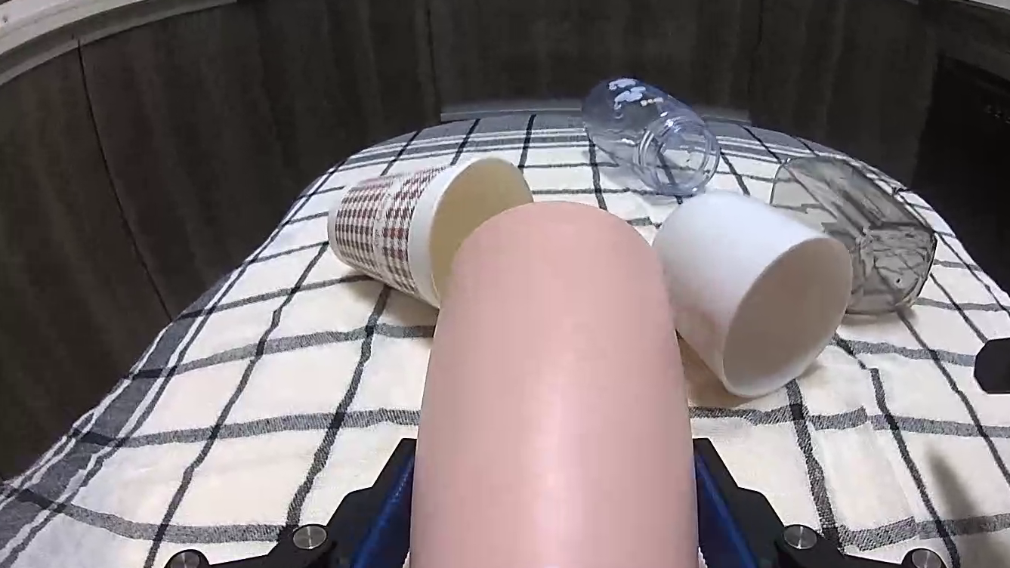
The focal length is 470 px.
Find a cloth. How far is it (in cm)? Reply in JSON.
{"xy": [276, 396], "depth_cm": 17.4}
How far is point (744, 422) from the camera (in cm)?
16.0
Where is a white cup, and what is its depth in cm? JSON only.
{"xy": [758, 283], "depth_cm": 13.3}
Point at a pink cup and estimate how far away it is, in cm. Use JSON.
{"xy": [552, 484], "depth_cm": 7.4}
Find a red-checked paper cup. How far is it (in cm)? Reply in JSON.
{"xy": [401, 229], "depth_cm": 17.9}
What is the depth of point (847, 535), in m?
0.12
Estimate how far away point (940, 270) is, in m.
0.25
